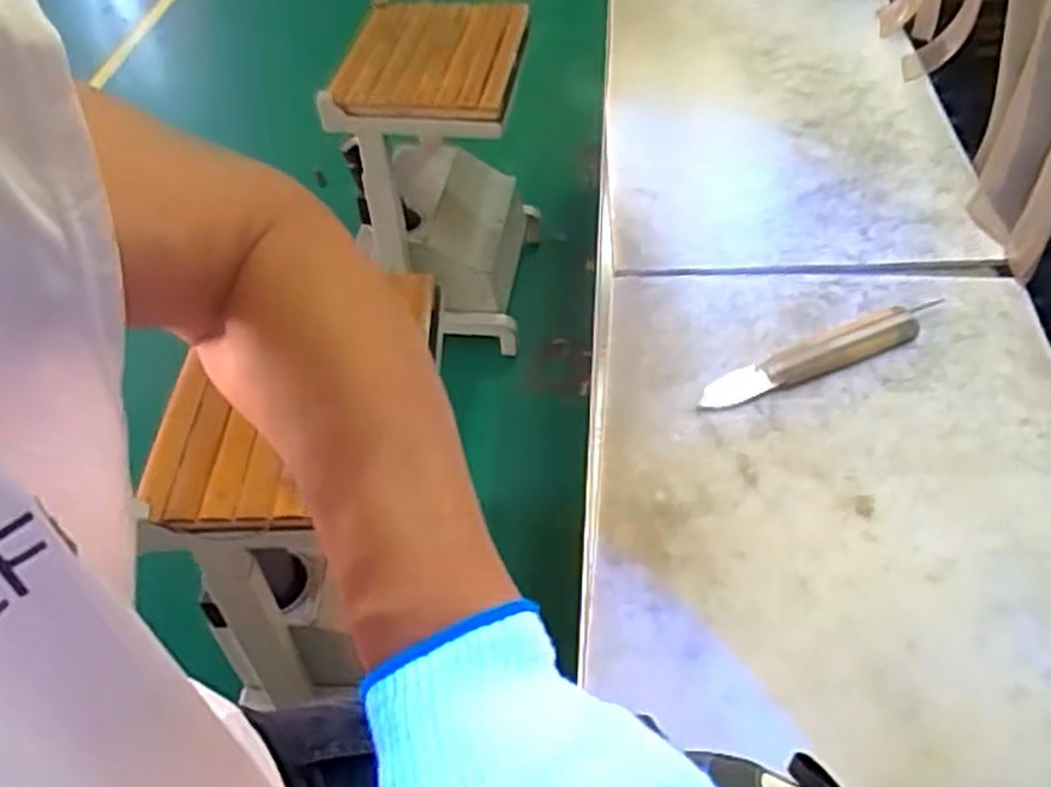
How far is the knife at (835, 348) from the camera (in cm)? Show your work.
Edge pixels: (698, 402), (941, 302)
Physical size parallel to the image plane ~ 17.7 cm
Size in pixels = sqrt((941 - 698)**2 + (402 - 302)**2) = 263 px
Focal length ~ 900 px
Depth = focal length * physical size / size in pixels = 900 * 17.7 / 263 = 60.6 cm
